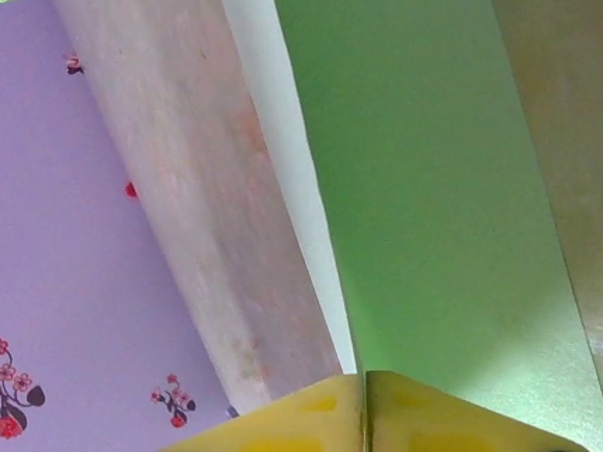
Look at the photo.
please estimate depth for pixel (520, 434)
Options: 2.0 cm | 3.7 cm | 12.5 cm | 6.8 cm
6.8 cm

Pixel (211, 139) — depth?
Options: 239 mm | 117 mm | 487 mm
239 mm

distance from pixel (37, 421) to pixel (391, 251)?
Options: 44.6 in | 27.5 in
27.5 in

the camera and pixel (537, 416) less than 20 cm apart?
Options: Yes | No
Yes

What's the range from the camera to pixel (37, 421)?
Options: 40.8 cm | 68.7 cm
68.7 cm

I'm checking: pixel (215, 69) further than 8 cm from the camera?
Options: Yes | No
Yes

